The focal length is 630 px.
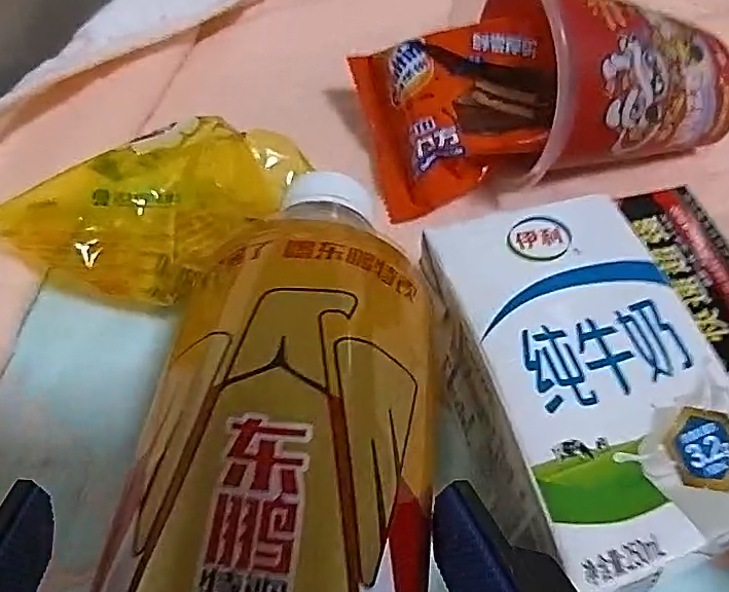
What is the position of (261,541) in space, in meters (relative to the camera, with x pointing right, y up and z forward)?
(-0.016, -0.041, 0.099)

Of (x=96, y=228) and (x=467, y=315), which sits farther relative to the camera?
(x=96, y=228)

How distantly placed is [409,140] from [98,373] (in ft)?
0.460

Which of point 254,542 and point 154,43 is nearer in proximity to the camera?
point 254,542

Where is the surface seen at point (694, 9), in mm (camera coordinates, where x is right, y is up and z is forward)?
(236, 194, 364)

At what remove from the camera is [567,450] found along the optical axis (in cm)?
13.2

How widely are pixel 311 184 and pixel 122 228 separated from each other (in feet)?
0.202

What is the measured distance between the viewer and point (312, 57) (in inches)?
12.29

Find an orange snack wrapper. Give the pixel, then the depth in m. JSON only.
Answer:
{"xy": [434, 114], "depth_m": 0.228}

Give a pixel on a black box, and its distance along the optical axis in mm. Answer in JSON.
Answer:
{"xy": [722, 299], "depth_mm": 188}

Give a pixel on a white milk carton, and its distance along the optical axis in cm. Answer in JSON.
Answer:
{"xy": [609, 371], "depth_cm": 14.6}

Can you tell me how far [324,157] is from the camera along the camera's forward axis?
263mm

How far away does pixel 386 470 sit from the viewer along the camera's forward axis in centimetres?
11.4

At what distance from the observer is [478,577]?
0.311ft

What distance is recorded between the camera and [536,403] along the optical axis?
140mm

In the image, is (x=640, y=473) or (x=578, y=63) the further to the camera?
(x=578, y=63)

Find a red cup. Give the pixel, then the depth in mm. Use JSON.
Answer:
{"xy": [629, 83], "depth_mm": 204}

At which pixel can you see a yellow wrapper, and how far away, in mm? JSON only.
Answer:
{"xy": [136, 207], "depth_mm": 189}

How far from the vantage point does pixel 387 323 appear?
13.7 centimetres

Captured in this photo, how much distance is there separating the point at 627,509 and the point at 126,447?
5.58 inches

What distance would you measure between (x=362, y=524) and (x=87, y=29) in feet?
0.882

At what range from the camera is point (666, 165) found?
0.848 ft
